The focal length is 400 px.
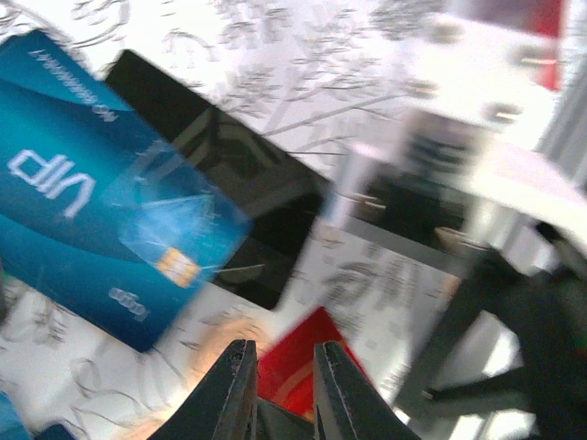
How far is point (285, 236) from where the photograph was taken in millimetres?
143

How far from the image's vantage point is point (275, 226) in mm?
141

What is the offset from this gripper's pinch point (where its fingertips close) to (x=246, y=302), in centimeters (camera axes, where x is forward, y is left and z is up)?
(4.0, 1.5, 0.6)

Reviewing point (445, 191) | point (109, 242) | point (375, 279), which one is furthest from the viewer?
point (375, 279)

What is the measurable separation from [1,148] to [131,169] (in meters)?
0.03

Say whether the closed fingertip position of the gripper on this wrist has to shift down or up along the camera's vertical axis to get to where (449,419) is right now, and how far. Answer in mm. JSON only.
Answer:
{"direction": "down", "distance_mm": 49}

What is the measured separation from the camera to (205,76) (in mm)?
133

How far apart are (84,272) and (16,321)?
0.02m

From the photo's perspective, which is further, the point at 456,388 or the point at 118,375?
the point at 456,388

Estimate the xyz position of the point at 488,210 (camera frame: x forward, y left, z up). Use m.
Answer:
(0.083, -0.040, 0.002)

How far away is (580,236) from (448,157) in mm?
28

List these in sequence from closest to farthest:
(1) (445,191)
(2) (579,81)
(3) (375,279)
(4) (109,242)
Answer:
(1) (445,191) → (4) (109,242) → (3) (375,279) → (2) (579,81)

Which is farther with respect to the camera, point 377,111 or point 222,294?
point 377,111

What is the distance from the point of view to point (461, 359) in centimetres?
17.9

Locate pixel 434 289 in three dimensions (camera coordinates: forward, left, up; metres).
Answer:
(0.174, -0.061, -0.030)

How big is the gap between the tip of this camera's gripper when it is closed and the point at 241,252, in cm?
4.9

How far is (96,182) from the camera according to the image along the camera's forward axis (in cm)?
11.4

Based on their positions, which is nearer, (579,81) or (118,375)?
(118,375)

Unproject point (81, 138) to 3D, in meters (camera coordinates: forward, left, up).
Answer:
(0.113, 0.062, 0.024)

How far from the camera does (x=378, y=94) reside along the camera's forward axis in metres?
0.17

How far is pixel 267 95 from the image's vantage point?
0.14 meters

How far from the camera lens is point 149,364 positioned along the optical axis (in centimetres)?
12.0

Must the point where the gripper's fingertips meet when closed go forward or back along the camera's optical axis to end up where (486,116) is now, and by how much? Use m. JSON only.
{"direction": "back", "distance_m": 0.019}

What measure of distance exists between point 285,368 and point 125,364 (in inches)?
2.11

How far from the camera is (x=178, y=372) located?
4.86 inches
